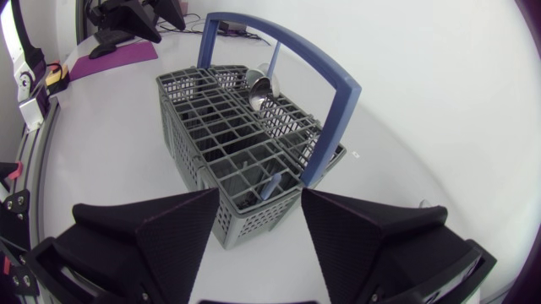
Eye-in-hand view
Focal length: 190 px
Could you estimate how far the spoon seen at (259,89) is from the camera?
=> About 20.7 cm
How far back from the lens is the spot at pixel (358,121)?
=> About 53.1 cm
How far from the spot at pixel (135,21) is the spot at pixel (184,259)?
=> About 26.8 cm
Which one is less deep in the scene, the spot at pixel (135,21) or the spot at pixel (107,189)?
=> The spot at pixel (135,21)
